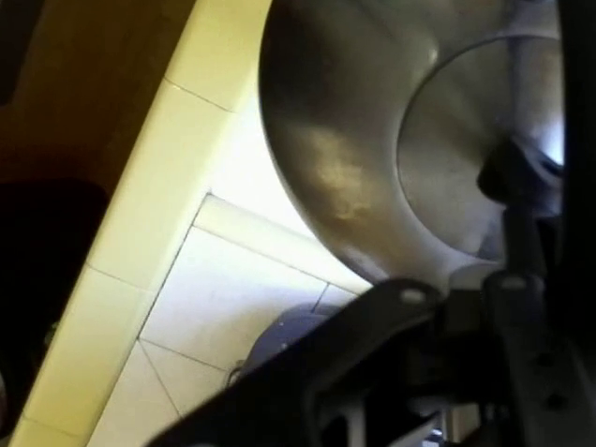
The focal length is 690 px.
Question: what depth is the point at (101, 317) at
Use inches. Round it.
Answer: 22

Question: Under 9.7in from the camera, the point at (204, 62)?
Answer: no

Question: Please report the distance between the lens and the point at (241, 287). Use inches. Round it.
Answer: 21

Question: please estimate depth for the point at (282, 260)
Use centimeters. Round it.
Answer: 52

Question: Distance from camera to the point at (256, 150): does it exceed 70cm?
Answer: no

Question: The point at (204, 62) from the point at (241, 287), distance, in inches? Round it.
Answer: 7

